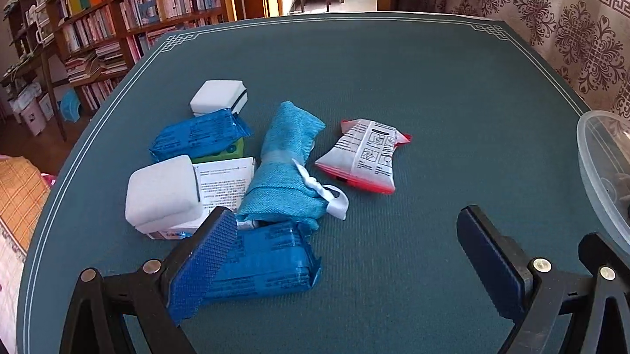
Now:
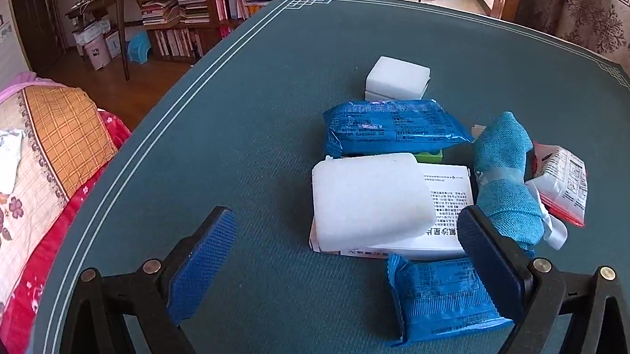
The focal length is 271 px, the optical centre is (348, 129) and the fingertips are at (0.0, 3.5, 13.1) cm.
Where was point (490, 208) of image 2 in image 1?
[250, 187]
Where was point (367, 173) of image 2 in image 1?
[154, 175]
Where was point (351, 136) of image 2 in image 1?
[161, 151]
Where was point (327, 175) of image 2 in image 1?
[133, 181]
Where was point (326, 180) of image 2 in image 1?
[132, 184]
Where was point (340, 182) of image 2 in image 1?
[138, 186]
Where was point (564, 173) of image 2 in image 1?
[360, 144]
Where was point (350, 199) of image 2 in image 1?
[141, 197]
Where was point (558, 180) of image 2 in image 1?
[348, 152]
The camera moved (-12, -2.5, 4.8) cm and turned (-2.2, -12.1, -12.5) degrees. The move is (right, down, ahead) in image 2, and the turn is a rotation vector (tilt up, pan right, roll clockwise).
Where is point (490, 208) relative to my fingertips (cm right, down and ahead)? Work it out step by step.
In image 1: (250, 187)
Lens distortion: too large to triangulate
Depth ~ 13.8 cm
Right of the camera ~ 8.3 cm
Down from the camera ~ 4.6 cm
From the fingertips = (right, down, depth) - fingertips = (8.3, 4.6, 13.8) - (0.0, 3.5, 13.1) = (8.3, 1.1, 0.7) cm
Between the fingers? no
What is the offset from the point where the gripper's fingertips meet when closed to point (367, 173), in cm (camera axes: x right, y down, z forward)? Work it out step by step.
In image 1: (154, 175)
Lens distortion: too large to triangulate
Depth ~ 14.1 cm
Right of the camera = (x - centre x) * depth / focal length = (367 - 348) * 14.1 / 271 = 1.0 cm
Down from the camera = (y - centre y) * depth / focal length = (173 - 129) * 14.1 / 271 = 2.3 cm
From the fingertips = (right, down, depth) - fingertips = (1.0, 2.3, 14.1) - (0.0, 3.5, 13.1) = (1.0, -1.2, 1.0) cm
Between the fingers? maybe
